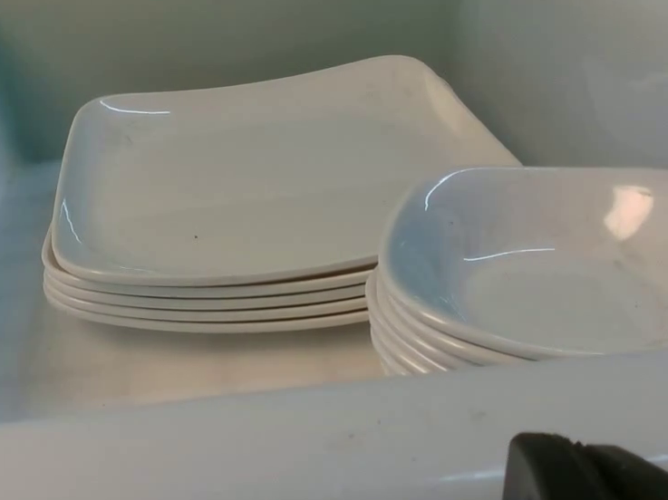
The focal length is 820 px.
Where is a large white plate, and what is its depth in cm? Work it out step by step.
Pixel: (234, 185)
Opposite edges: (54, 208), (500, 144)
Apparent size = sqrt((500 - 54)**2 + (208 - 144)**2) = 451 px
Physical size ~ 23.3 cm
Distance = focal length * physical size / apparent size = 820 * 23.3 / 451 = 42.4 cm
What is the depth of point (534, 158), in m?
0.47
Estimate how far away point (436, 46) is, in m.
0.57
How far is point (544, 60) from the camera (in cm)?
44.6
